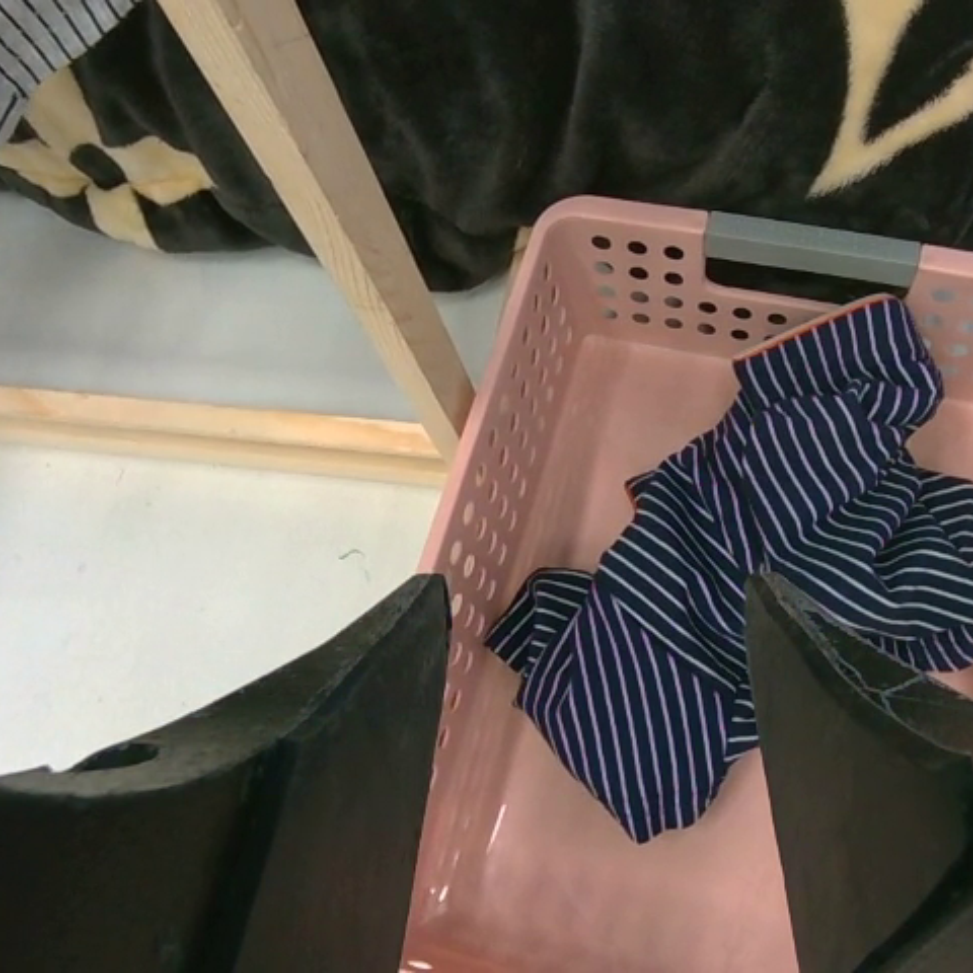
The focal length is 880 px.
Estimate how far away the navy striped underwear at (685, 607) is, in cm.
31.8
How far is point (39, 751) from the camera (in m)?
0.363
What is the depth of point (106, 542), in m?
0.395
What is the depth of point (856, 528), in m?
0.298
